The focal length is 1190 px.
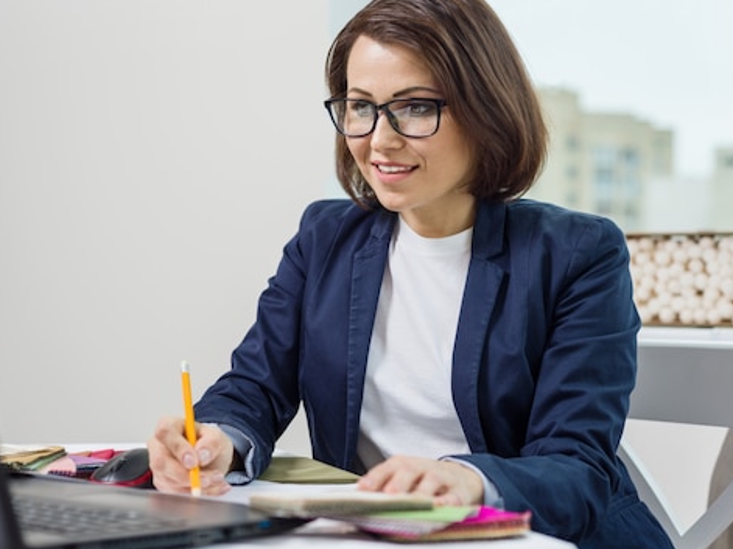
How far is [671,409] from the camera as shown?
1.59 metres

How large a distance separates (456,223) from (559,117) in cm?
125

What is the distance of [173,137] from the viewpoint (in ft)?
9.12

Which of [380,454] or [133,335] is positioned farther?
[133,335]

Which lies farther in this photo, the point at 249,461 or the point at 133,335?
the point at 133,335

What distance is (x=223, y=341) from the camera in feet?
9.05

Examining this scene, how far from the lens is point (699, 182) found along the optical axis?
2.66 m

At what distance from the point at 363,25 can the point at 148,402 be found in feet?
4.78

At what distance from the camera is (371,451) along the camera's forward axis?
63.8 inches

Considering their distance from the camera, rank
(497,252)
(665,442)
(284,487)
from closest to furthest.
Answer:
(284,487) → (497,252) → (665,442)

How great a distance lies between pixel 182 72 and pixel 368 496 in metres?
2.08

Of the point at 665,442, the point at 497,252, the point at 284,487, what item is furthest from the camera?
the point at 665,442

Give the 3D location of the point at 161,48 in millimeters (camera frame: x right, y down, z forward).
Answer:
(-481, -529, 2778)

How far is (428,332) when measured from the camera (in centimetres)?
159

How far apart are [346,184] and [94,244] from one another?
123 centimetres

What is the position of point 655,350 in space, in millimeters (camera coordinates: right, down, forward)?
(387, 102, 1610)

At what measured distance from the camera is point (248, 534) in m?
0.81

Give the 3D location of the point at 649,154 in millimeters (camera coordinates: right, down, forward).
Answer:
(637, -270, 2708)

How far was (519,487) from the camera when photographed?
1.07 meters

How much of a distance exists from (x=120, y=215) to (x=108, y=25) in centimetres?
45

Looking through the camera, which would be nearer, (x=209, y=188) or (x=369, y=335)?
(x=369, y=335)

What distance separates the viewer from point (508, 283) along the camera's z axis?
1532 mm

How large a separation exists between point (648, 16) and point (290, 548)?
2.17 meters
